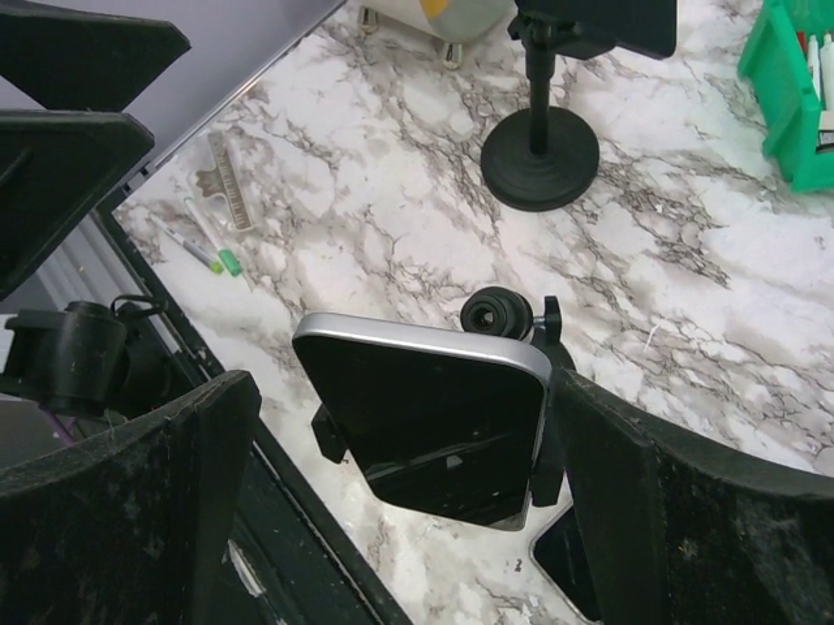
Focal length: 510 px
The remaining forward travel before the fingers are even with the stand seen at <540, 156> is 0.34 metres.
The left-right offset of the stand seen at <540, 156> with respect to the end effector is 0.12 metres right.
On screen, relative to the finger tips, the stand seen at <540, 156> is higher.
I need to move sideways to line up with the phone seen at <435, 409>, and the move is 0.01 metres right.
